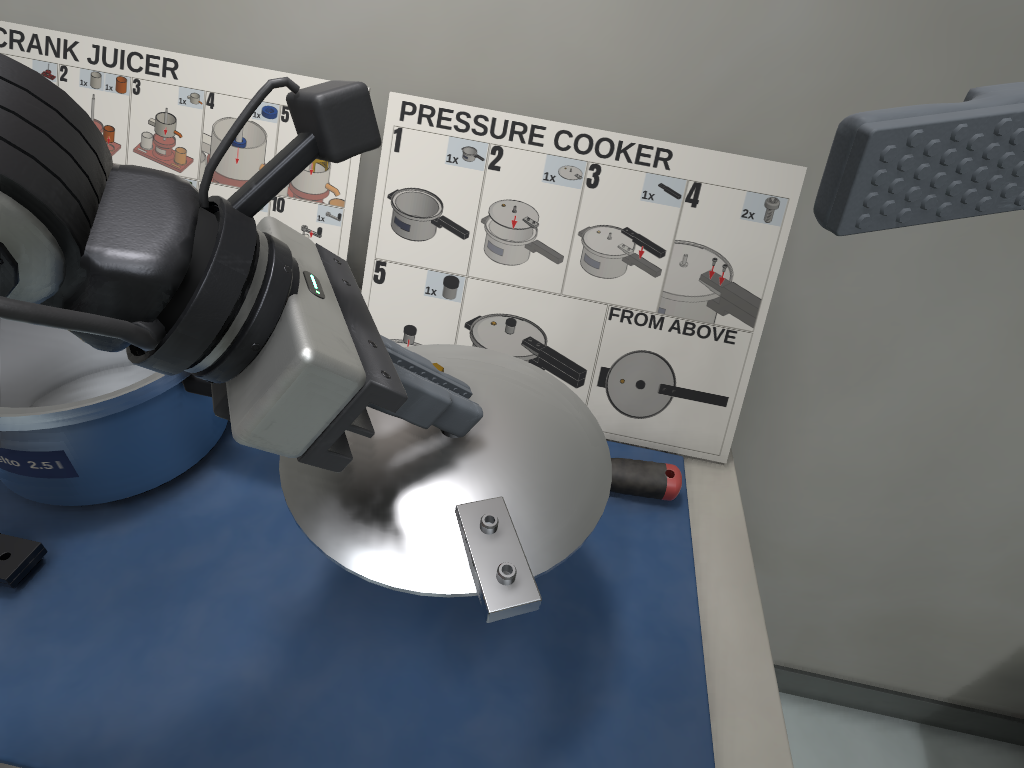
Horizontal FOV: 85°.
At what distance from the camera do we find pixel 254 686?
36.4 centimetres

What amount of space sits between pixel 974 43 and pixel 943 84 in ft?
0.11

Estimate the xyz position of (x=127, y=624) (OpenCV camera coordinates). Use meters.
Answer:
(-0.265, 0.166, 0.383)

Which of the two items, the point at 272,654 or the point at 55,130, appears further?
the point at 272,654

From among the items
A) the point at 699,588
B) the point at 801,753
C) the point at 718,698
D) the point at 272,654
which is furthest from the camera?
the point at 801,753

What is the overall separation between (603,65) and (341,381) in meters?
0.49

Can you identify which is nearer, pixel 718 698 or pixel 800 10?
pixel 718 698

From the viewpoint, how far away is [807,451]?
0.82 metres

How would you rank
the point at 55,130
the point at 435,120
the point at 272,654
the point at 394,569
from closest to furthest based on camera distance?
the point at 55,130
the point at 394,569
the point at 272,654
the point at 435,120

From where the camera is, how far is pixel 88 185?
17.1 centimetres

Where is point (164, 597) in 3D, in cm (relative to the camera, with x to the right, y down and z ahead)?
(-25.0, 15.4, 40.0)

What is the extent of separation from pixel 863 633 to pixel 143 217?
1.32m

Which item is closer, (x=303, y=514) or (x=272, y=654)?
(x=303, y=514)

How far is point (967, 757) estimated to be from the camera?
120.7 centimetres

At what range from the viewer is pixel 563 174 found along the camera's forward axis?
0.55 metres

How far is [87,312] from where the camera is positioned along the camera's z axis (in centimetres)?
17.7

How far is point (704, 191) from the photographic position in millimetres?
540

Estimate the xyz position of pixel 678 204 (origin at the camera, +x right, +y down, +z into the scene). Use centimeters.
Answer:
(16.3, -17.6, 54.4)

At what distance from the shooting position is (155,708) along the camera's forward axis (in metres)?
0.35

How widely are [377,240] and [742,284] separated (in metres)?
0.37

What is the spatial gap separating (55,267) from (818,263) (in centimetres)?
68.8

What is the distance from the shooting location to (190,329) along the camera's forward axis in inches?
7.35

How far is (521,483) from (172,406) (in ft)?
1.00
